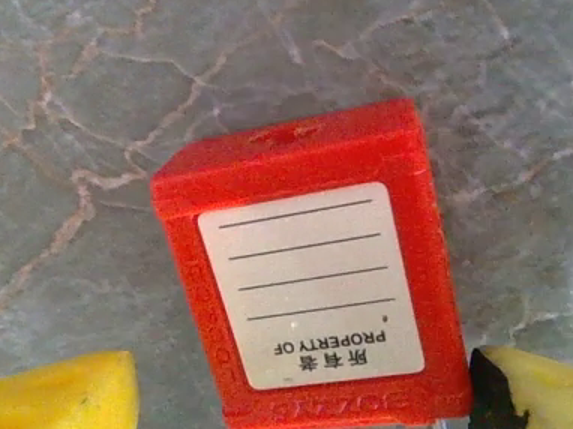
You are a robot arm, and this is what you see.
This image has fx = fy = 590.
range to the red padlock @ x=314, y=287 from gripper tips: 21 mm
